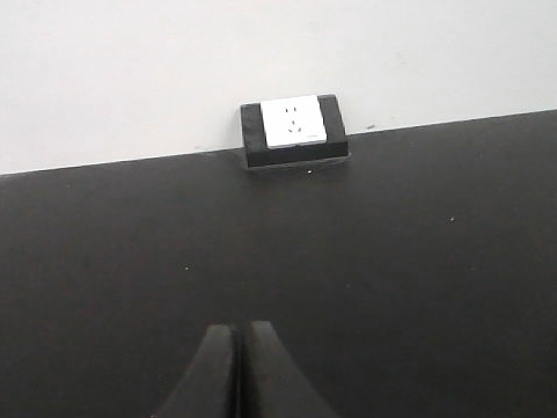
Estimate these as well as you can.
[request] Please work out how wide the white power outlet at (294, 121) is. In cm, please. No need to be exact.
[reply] 9
